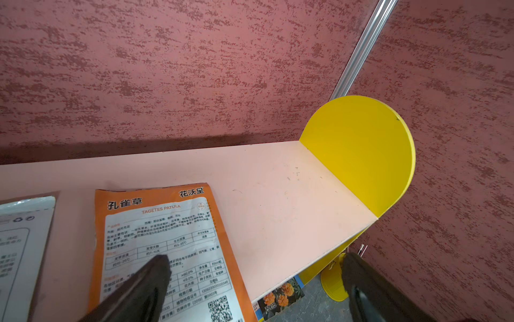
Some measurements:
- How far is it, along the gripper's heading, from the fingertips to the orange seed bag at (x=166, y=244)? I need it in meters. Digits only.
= 0.051
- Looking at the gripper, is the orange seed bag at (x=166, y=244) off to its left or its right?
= left
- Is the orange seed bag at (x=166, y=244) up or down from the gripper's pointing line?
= down
